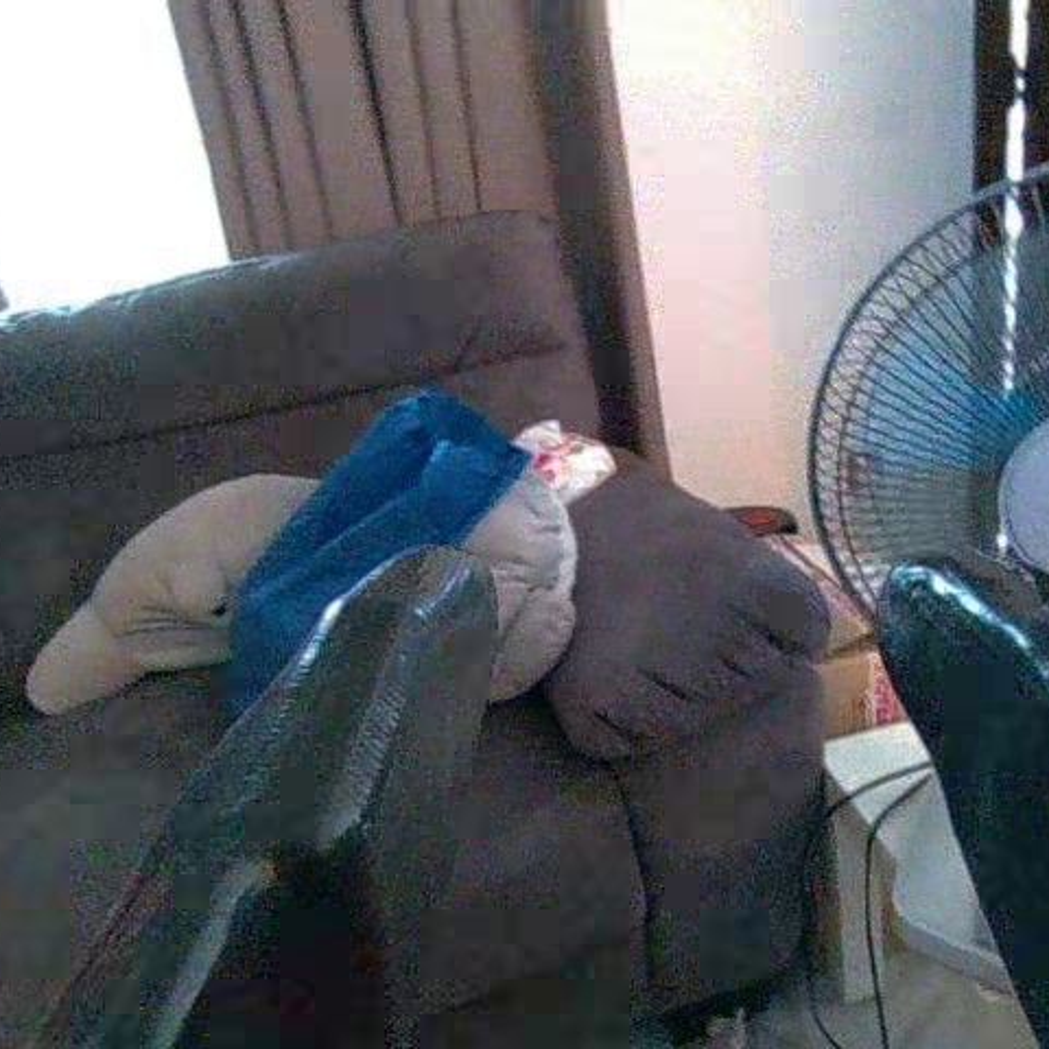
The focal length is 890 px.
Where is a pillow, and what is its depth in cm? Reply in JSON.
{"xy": [156, 613], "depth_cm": 100.5}
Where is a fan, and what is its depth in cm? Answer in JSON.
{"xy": [1039, 453], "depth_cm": 48.7}
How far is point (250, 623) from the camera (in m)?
0.858
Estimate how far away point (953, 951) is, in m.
0.686
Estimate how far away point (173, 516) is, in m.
1.020
